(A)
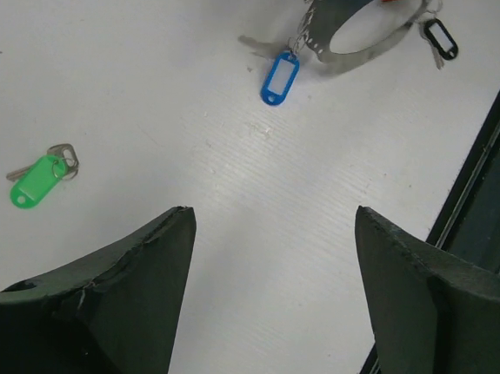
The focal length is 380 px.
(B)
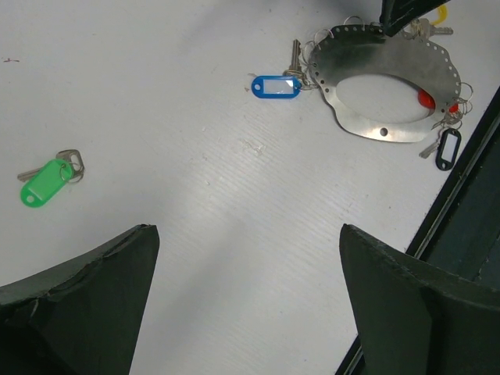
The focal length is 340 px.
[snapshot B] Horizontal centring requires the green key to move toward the right.
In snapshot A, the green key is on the left.
